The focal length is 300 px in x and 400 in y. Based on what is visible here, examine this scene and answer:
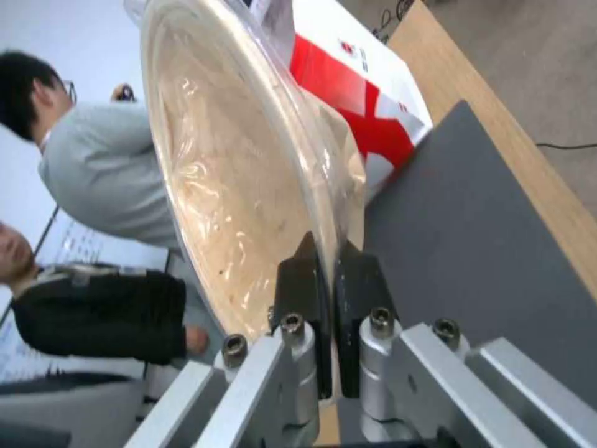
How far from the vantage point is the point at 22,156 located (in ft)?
7.72

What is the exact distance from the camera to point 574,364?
289mm

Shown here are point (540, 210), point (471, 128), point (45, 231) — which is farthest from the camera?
point (45, 231)

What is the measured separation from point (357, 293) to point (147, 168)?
1020 millimetres

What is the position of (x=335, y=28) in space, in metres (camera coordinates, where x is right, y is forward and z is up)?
(0.062, 0.509, 0.261)

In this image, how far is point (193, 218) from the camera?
204mm

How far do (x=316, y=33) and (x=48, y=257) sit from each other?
103.96 inches

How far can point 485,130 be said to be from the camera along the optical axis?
422 millimetres

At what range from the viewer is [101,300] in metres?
1.28

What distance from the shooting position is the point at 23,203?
2261 millimetres

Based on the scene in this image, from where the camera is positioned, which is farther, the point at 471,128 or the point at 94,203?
the point at 94,203

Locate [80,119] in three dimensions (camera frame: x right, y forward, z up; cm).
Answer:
(-66.2, 89.1, 25.6)

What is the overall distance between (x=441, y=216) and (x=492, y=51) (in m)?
1.19

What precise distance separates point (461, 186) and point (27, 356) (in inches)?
95.77

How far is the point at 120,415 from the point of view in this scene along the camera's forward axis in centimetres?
140.5

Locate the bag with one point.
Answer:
(366, 93)

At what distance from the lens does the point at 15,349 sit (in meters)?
1.80

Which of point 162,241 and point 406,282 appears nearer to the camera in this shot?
point 406,282
